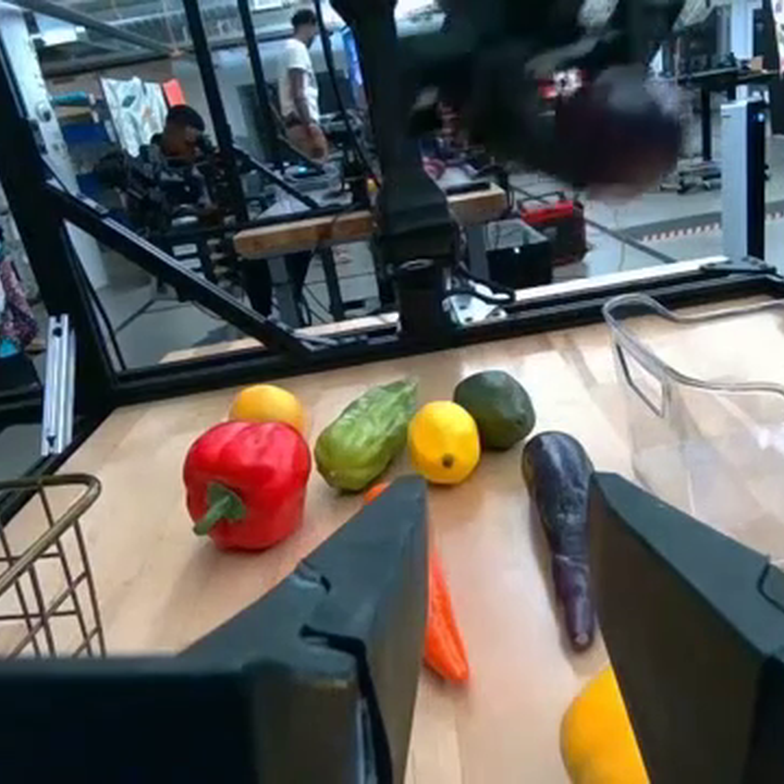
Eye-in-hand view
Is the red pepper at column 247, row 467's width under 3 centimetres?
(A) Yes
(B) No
B

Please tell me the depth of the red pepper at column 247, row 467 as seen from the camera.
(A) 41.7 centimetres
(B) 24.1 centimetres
A

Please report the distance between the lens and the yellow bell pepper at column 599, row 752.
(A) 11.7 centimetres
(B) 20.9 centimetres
B

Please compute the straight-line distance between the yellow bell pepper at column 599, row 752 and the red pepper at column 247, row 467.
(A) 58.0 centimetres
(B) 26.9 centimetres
B

